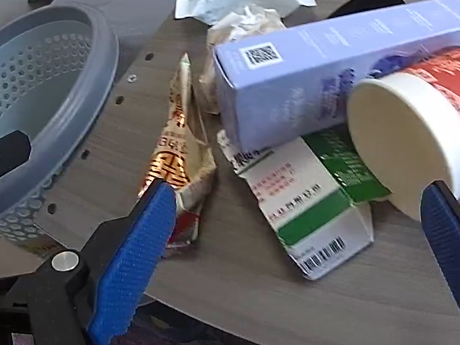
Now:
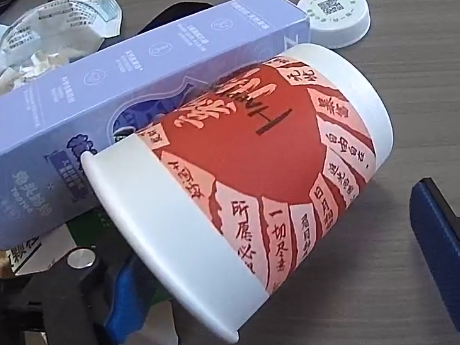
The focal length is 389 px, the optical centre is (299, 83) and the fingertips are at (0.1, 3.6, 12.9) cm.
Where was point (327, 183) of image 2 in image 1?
out of view
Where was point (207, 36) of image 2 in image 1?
[430, 21]
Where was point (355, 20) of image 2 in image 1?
out of view
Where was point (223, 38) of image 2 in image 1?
[440, 24]
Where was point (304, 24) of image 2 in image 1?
out of view
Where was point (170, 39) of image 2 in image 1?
[406, 18]
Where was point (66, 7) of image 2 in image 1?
out of view
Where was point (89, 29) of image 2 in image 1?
out of view
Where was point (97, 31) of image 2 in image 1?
out of view
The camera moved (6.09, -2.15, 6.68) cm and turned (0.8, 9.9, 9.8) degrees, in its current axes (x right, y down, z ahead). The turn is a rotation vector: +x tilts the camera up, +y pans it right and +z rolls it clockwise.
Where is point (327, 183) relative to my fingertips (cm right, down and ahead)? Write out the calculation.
Match in image 1: out of view, so can't triangulate
Depth ≈ 10.1 cm
Right of the camera = (x − centre x) × depth / focal length = (327 − 299) × 10.1 / 389 = 0.7 cm
Down from the camera = (y − centre y) × depth / focal length = (183 − 83) × 10.1 / 389 = 2.6 cm
From the fingertips = (right, down, depth) − fingertips = (0.7, 2.6, 10.1) − (0.1, 3.6, 12.9) = (0.6, -1.0, -2.8) cm
Would closing now pinch that exact spot? maybe
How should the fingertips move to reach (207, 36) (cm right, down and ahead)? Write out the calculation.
Match in image 1: (430, 21)
Lens distortion: too large to triangulate
Depth ≈ 13.7 cm
Right of the camera = (x − centre x) × depth / focal length = (207 − 299) × 13.7 / 389 = -3.2 cm
Down from the camera = (y − centre y) × depth / focal length = (36 − 83) × 13.7 / 389 = -1.7 cm
From the fingertips = (right, down, depth) − fingertips = (-3.2, -1.7, 13.7) − (0.1, 3.6, 12.9) = (-3.3, -5.3, 0.8) cm
Would closing now pinch that exact spot? no
